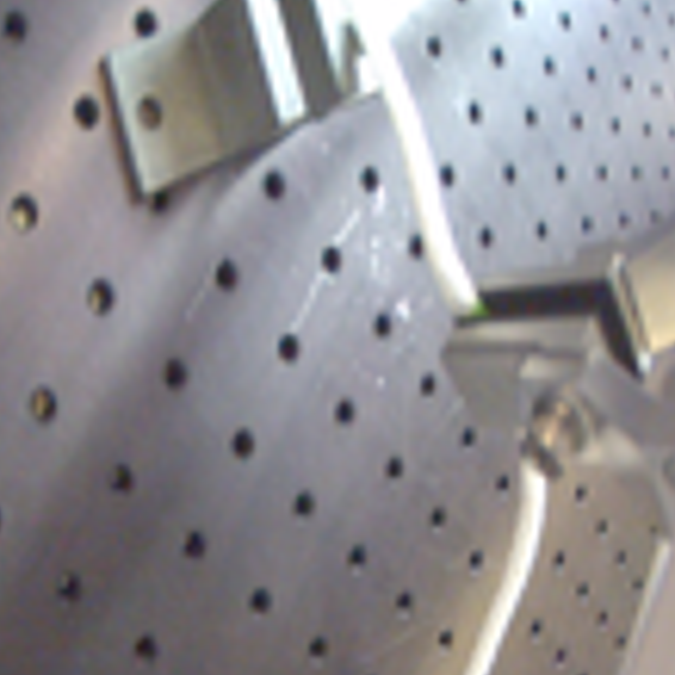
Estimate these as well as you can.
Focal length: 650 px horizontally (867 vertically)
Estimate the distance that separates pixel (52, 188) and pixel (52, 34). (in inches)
about 1.2 inches
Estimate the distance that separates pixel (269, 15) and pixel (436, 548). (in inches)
about 5.6 inches
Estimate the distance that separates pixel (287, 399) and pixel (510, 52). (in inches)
about 5.6 inches
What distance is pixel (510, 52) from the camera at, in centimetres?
about 24.3 centimetres
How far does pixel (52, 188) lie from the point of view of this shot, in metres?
about 0.144 metres
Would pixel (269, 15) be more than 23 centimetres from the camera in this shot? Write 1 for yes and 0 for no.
0
